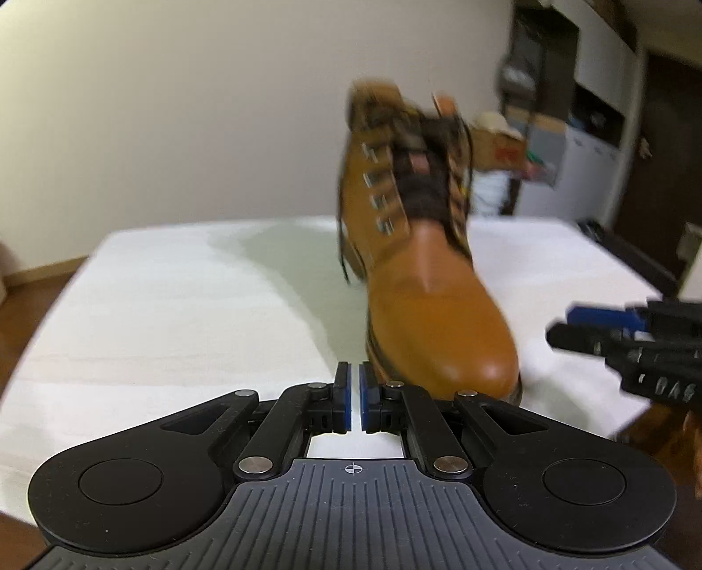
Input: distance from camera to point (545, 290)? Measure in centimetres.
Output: 39.4
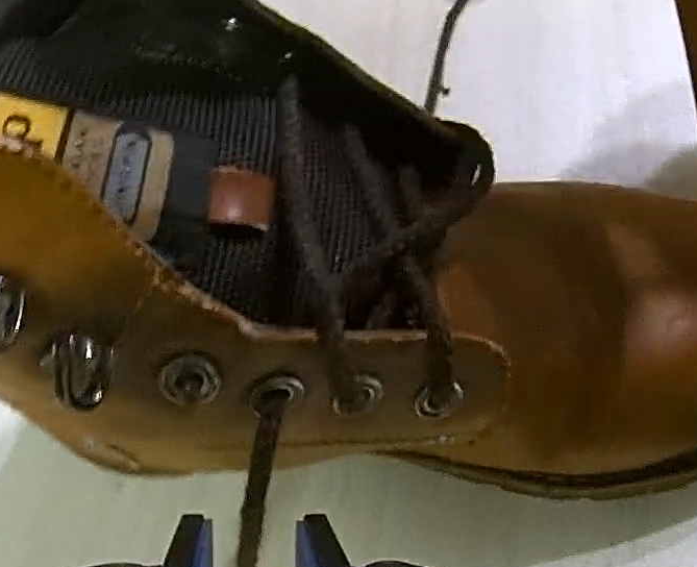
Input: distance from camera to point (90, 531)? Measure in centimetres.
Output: 27.3
